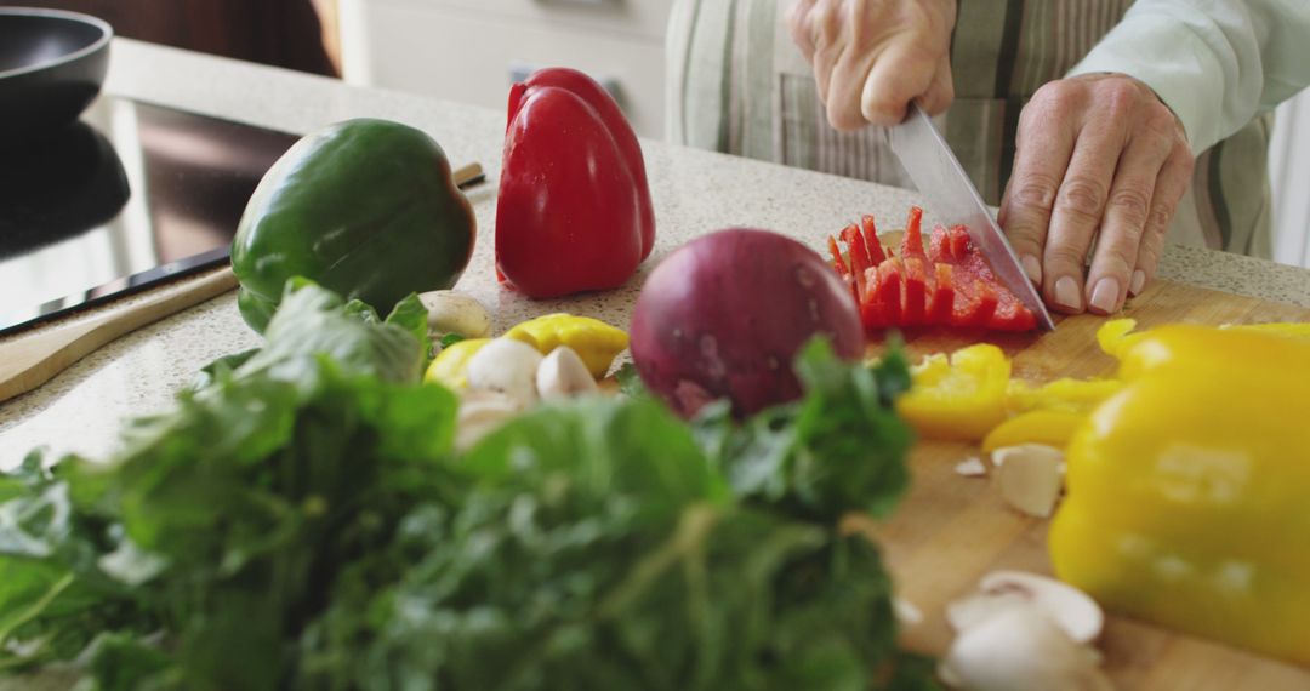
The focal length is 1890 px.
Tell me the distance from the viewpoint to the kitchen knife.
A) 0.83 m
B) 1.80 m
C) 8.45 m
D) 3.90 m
A

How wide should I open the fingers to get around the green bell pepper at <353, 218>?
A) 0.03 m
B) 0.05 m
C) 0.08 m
C

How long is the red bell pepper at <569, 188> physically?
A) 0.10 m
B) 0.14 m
A

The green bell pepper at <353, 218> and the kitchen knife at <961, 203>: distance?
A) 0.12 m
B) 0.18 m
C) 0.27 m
C

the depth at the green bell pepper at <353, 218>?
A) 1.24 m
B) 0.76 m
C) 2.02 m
B

